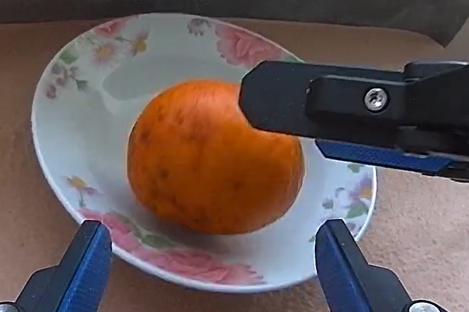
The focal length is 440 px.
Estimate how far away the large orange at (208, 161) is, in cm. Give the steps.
Physical size ≈ 6.5 cm
Endpoints: (147, 106), (273, 220)
Apparent size = sqrt((273 - 147)^2 + (220 - 106)^2) = 170 px
Distance = focal length * physical size / apparent size = 440 * 6.5 / 170 = 16.8 cm
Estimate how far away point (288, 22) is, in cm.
33.9
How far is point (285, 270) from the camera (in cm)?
16.9
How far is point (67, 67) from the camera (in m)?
0.218
